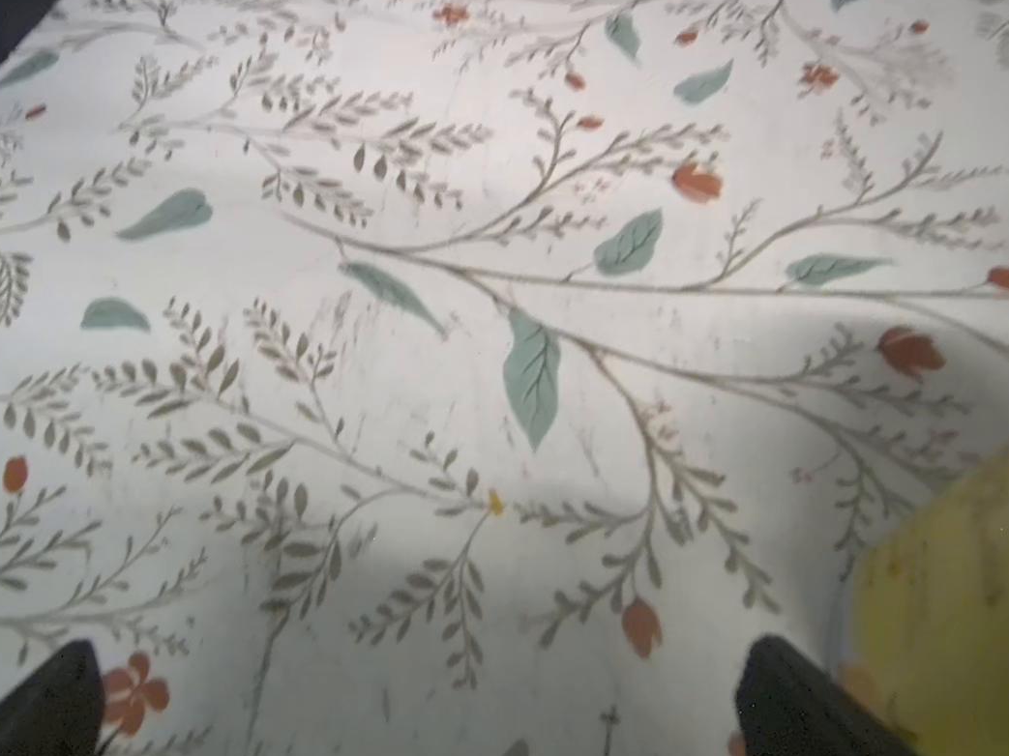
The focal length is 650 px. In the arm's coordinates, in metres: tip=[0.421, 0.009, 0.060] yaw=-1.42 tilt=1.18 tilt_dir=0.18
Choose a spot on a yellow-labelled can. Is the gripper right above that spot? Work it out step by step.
Yellow-labelled can: pixel (998, 678)
Where the gripper would land: (432, 741)
Offset right in the picture: about 0.080 m
Offset up in the picture: about -0.002 m
Picture right, in the arm's axes = (cos(yaw), sin(yaw)) = (cos(-1.42), sin(-1.42)) = (0.150, -0.989)
Picture up, in the arm's axes = (-sin(yaw), cos(yaw)) = (0.989, 0.150)
Move = offset right * picture right + offset up * picture up = 0.080 * (0.150, -0.989) + (-0.002) * (0.989, 0.150) = (0.010, -0.079) m
Goal = tip + move = (0.421, 0.009) + (0.010, -0.079) = (0.431, -0.070) m
Distance to move = sqrt(0.010^2 + (-0.079)^2) = 0.080 m
Lined up (within 0.02 m)? 0.080 >= 0.02, so no
